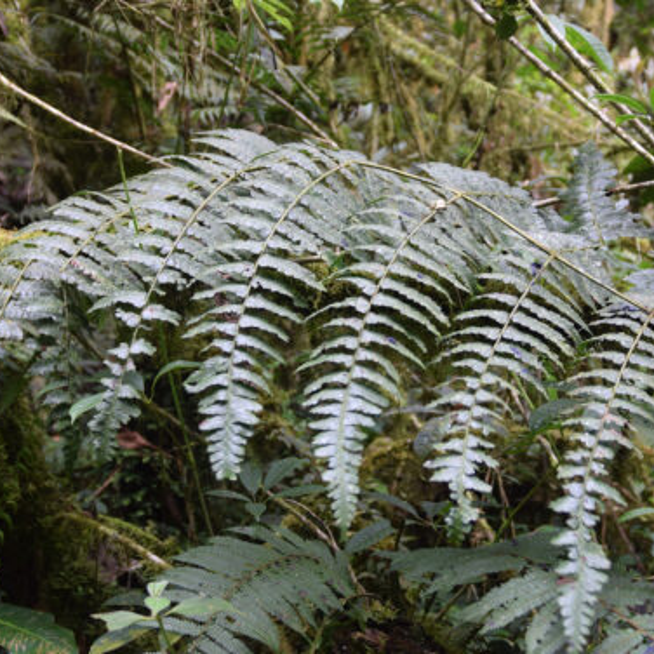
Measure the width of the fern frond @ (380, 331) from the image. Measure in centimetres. 15.3 centimetres
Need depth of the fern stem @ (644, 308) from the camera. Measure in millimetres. 1143 millimetres
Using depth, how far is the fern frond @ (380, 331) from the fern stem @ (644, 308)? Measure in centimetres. 38.6 centimetres
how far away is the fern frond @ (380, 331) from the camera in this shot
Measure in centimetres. 112.2 centimetres
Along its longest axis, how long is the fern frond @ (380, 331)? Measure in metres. 0.441 metres
